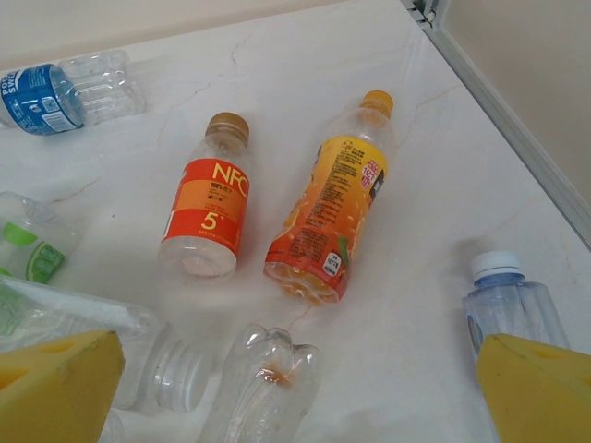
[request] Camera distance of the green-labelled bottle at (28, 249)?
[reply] Around 27.8 centimetres
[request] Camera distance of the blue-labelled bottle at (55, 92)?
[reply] Around 35.0 centimetres
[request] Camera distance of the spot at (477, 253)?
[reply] Around 30.7 centimetres
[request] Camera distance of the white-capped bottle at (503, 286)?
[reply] Around 24.5 centimetres
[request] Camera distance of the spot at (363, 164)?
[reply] Around 28.5 centimetres
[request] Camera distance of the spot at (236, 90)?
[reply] Around 41.8 centimetres
